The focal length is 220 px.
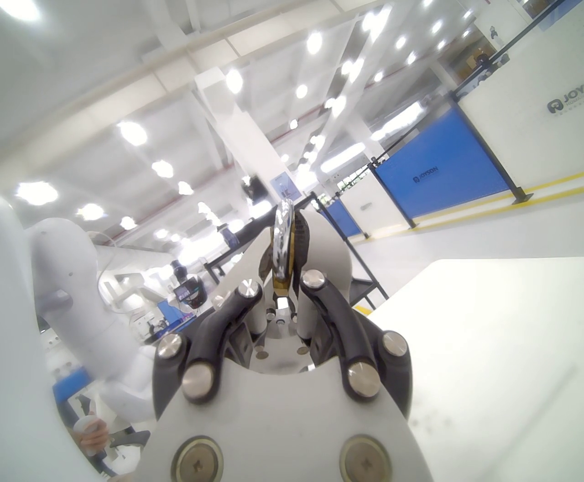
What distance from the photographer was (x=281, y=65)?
393.6cm

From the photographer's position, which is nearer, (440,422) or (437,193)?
(440,422)

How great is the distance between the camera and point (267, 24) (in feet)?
10.725

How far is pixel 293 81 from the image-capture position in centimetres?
439.2

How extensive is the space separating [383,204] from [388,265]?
121.2 cm

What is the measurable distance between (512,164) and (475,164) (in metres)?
0.318

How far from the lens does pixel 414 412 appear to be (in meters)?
0.319

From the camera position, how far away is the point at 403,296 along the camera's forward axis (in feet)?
2.078

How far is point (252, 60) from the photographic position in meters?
3.551

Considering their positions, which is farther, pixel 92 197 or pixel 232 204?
pixel 232 204

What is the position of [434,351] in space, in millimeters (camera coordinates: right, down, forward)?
(271, 223, 400)

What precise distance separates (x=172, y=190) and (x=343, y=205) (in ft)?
12.932

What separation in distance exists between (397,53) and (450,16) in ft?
4.308

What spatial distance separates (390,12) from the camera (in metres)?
3.707

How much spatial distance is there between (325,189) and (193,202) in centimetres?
348.2

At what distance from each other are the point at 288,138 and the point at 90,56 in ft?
13.585

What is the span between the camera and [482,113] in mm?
1766

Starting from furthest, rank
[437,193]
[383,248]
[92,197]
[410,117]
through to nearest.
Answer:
[410,117], [92,197], [383,248], [437,193]

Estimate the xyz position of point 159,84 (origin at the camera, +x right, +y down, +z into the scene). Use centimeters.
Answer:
(-185.6, -209.6, 298.1)

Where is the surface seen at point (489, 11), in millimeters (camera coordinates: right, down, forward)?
(3817, -4250, 3613)

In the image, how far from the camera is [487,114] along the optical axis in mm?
1733

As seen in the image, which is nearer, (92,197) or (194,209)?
(92,197)

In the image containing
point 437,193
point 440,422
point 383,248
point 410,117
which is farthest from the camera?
point 410,117
